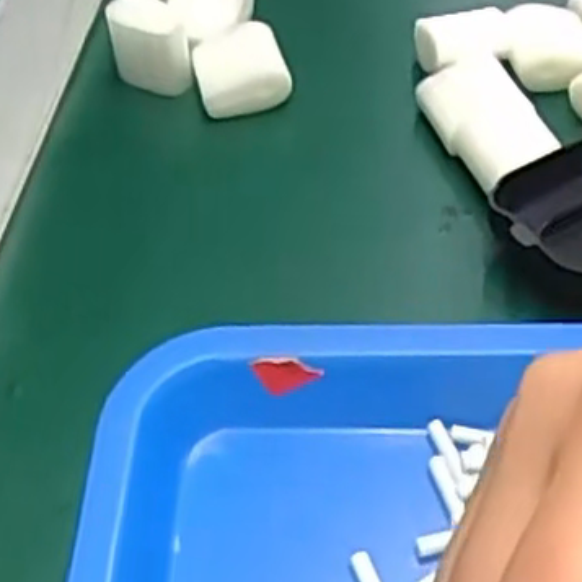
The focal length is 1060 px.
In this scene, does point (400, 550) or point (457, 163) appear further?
point (457, 163)

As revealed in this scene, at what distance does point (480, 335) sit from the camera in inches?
12.75

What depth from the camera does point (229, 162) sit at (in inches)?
16.84

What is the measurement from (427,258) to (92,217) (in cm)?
12.7

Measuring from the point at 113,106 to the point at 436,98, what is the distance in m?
0.135

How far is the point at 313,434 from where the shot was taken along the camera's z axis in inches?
13.11

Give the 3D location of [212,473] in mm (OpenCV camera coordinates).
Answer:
(-23, 54, 324)

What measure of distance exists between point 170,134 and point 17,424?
5.63 inches

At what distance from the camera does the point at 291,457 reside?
1.085ft

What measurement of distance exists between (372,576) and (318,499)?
3.1cm

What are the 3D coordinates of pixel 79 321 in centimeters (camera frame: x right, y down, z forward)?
(-7.5, 1.1, 37.6)

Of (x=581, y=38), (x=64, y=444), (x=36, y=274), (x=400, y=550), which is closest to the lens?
(x=400, y=550)

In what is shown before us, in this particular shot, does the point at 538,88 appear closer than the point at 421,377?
No

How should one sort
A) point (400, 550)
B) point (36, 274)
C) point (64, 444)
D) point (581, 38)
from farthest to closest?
point (581, 38), point (36, 274), point (64, 444), point (400, 550)

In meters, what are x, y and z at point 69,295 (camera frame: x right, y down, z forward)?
(-0.079, 0.001, 0.381)

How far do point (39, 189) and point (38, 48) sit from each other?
0.099 meters

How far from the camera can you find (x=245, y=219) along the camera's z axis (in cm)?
41.2

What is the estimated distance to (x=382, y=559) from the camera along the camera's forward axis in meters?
0.307

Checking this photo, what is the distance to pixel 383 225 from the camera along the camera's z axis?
1.319 ft

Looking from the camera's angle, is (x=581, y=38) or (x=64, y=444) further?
(x=581, y=38)

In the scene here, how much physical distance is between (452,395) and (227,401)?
68 millimetres

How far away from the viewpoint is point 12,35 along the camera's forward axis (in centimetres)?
48.1

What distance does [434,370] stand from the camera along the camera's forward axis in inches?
12.68
